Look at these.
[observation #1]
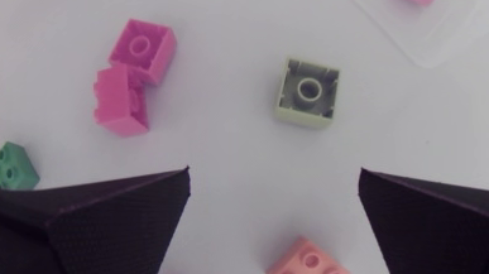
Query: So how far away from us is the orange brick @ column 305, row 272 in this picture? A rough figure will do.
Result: around 13 cm
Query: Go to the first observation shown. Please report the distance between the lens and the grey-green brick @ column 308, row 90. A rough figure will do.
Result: around 15 cm
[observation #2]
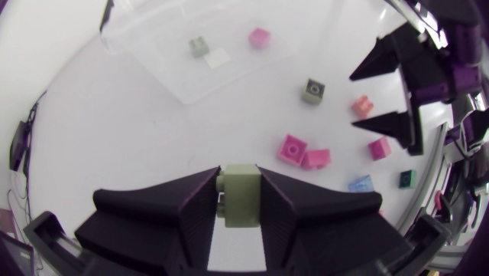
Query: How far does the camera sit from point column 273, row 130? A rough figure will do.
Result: around 24 cm
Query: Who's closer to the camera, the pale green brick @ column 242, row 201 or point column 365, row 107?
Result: the pale green brick @ column 242, row 201
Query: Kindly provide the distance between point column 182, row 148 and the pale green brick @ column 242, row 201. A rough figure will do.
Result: around 17 cm
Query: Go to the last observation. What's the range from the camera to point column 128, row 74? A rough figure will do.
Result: around 30 cm
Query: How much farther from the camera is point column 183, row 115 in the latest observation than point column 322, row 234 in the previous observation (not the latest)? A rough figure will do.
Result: 11 cm
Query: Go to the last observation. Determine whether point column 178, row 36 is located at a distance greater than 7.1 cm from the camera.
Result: yes
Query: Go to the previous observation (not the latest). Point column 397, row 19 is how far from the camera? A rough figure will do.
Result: around 18 cm
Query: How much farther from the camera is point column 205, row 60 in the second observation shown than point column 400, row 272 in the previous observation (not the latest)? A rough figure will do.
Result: 12 cm
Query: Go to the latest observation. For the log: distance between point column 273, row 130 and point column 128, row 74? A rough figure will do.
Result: around 31 cm
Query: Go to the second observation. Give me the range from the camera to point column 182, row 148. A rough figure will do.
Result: around 24 cm
